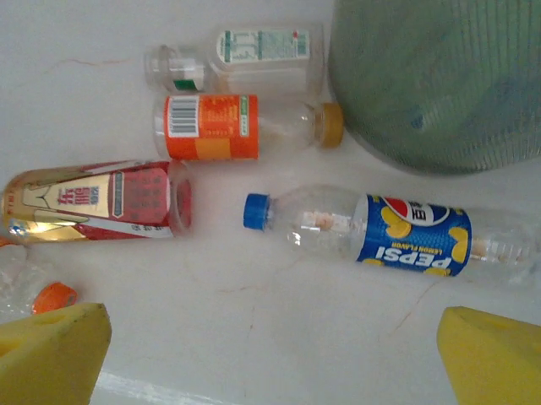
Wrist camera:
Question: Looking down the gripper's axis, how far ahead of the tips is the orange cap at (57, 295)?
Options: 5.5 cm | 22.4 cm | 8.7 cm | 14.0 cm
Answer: 14.0 cm

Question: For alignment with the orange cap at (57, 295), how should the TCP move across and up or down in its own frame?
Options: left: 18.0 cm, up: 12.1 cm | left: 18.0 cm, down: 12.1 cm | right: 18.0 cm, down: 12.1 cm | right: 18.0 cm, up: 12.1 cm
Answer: left: 18.0 cm, down: 12.1 cm

